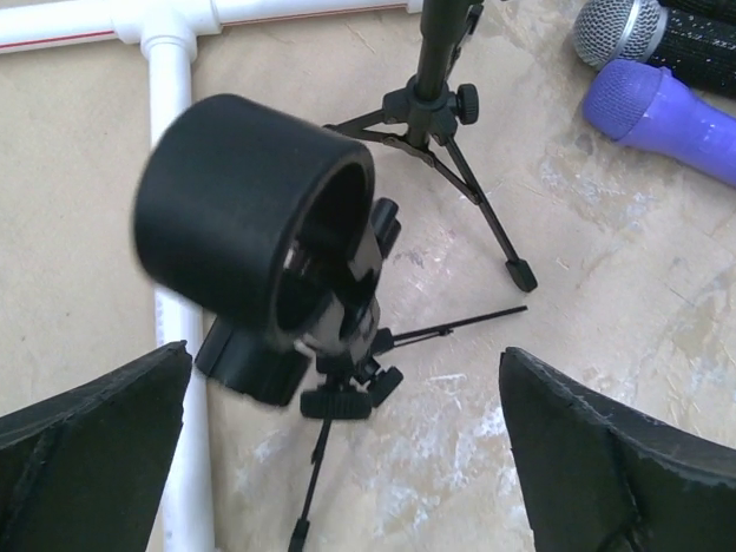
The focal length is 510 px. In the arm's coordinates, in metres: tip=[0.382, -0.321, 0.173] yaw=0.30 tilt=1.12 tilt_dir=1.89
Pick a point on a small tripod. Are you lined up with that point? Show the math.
Small tripod: at (425, 106)
Going straight down, the gripper lands at: (345, 356)
Error right in the image ≈ 0.033 m
Error up in the image ≈ 0.137 m
Image right, in the arm's axes = (cos(yaw), sin(yaw)) = (cos(0.30), sin(0.30)) = (0.955, 0.296)
Image up, in the arm's axes = (-sin(yaw), cos(yaw)) = (-0.296, 0.955)
Move = error right * image right + error up * image up = 0.033 * (0.955, 0.296) + 0.137 * (-0.296, 0.955) = (-0.009, 0.141) m
New position = tip + move = (0.382, -0.321) + (-0.009, 0.141) = (0.373, -0.180) m
Length of the move = sqrt((-0.009)^2 + 0.141^2) = 0.141 m
Lined up (within 0.02 m)? 0.141 >= 0.02, so no
